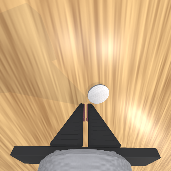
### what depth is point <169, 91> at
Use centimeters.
13 centimeters

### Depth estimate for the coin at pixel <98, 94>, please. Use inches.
4 inches

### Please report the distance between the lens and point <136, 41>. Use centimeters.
9 centimeters

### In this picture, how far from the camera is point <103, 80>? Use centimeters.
10 centimeters

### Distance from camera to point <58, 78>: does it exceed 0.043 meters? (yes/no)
yes

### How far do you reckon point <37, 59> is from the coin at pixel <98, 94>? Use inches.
3 inches

